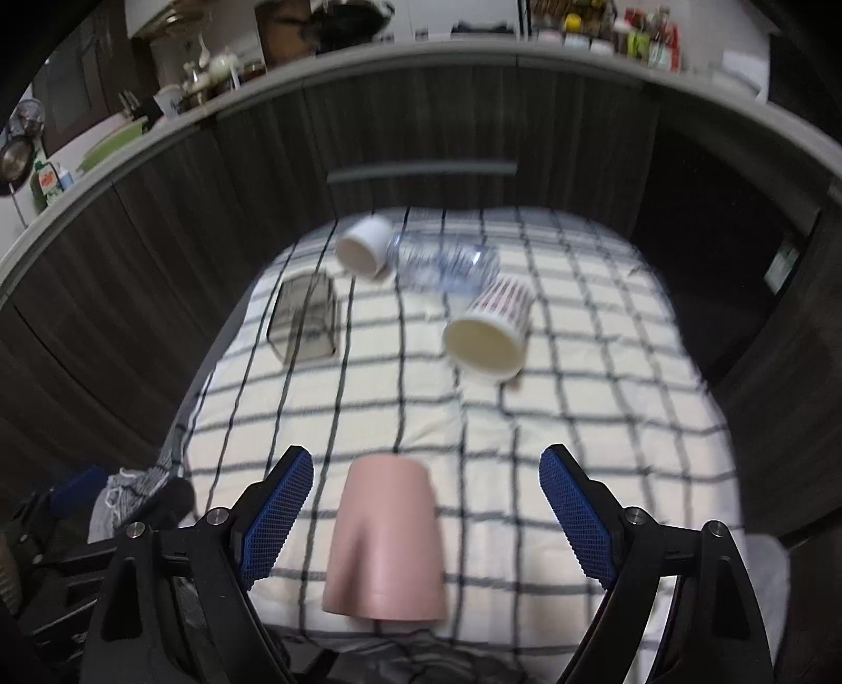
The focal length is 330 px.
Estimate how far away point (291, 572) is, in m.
0.203
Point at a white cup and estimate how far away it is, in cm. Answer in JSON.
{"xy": [487, 340], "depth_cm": 27.3}
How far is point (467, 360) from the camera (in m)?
0.302
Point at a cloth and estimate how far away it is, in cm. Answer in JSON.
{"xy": [609, 383], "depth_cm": 28.5}
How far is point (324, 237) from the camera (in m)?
0.507
